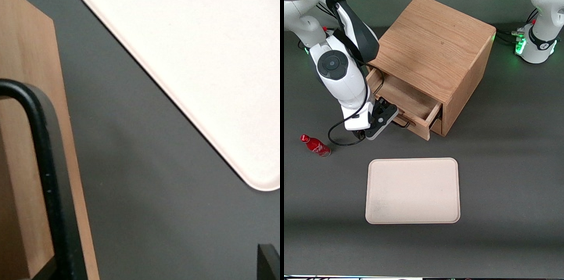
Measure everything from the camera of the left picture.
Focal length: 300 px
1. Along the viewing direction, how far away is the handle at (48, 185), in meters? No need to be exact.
I'd estimate 0.12 m.
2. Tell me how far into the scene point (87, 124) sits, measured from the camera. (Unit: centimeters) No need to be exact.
Its depth is about 41 cm.
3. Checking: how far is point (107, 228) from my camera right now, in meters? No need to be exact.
I'd say 0.41 m.
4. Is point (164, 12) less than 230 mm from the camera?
No.
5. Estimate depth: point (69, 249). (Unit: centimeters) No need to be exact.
Looks like 12 cm.
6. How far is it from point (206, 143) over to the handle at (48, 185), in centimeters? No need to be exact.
The distance is about 28 cm.
